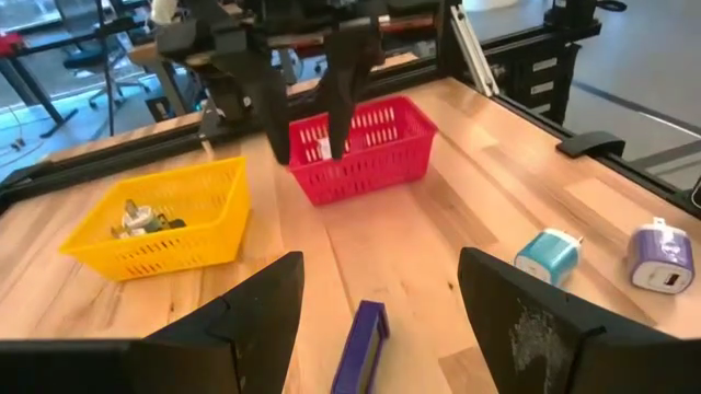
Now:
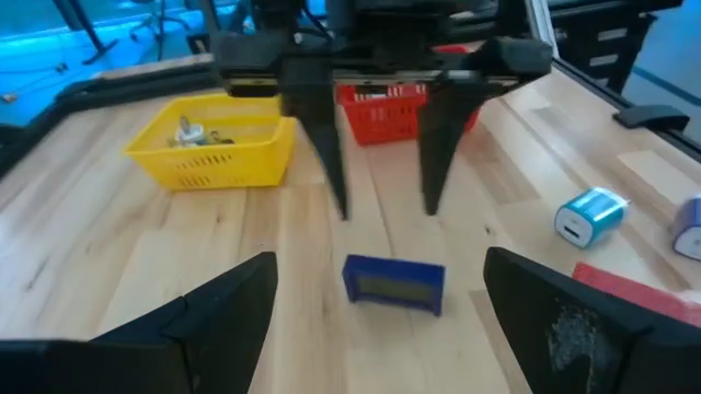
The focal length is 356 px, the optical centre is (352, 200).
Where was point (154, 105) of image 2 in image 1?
[105, 184]
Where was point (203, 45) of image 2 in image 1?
[163, 107]
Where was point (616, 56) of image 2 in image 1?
[552, 83]
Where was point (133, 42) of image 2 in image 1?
[92, 110]
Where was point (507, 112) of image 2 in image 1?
[458, 154]
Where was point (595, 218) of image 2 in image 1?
[551, 262]
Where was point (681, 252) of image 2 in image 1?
[639, 285]
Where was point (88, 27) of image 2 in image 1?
[44, 101]
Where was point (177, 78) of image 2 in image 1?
[128, 153]
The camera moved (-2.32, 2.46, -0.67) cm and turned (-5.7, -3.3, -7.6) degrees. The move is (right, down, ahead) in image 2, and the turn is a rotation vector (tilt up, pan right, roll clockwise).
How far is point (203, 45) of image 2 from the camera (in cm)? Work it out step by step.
Match in image 1: (163, 107)
Lens distortion: small
Without the rotation = (163, 107) rotated by (5.7, 3.3, 7.6) degrees = (199, 48)
Disparity in x = 199 − 203 = -4 px, too small to triangulate
Estimated depth ≈ 221.4 cm
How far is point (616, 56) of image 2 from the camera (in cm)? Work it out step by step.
Match in image 1: (552, 83)
Lens distortion: small
Without the rotation = (552, 83) rotated by (5.7, 3.3, 7.6) degrees = (605, 69)
Disparity in y = 69 − 56 = 13 px
Pixels from centre = 69 − 200 = -131 px
Depth = (focal length × move down − pixels from centre × move ahead) / disparity = (356 × 2.46 − (-131) × (-0.67)) / 13 = (875.76 − 87.77) / 13 = 787.99 / 13 = 60.6 cm
